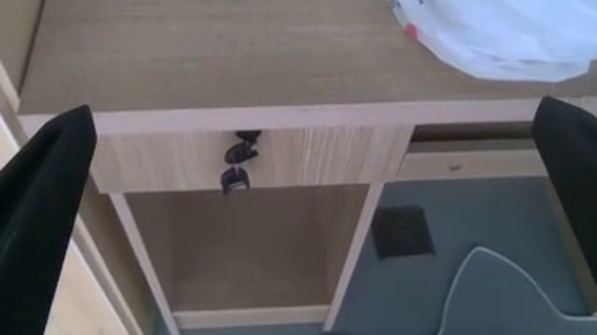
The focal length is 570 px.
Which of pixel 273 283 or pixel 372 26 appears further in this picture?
pixel 273 283

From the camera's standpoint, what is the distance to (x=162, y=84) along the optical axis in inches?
17.47

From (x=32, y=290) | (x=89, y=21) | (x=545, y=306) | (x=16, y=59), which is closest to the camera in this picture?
(x=32, y=290)

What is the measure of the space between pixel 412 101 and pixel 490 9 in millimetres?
87

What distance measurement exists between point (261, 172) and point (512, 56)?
236mm

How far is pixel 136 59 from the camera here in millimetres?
456

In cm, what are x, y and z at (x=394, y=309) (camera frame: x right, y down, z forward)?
(17.8, 27.0, 110.6)

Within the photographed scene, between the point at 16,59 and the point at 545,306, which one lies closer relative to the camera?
the point at 16,59

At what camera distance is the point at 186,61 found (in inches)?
18.05

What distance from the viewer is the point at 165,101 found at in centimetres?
43.4

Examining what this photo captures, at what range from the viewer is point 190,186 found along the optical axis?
1.798 feet

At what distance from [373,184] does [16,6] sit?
384mm

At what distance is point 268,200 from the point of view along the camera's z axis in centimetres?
104.9

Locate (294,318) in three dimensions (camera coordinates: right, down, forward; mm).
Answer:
(-11, 270, 1028)

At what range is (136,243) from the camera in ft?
2.258

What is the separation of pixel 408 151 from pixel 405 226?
658 mm

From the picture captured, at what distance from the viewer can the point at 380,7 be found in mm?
506

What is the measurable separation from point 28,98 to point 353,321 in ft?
2.641

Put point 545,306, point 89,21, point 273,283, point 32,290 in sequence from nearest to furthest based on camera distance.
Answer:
point 32,290 → point 89,21 → point 273,283 → point 545,306

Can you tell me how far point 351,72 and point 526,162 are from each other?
223mm

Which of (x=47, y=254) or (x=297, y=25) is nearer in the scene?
(x=47, y=254)

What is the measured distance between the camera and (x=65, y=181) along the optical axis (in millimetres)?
108

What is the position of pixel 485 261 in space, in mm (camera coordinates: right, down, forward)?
(366, 187, 1172)
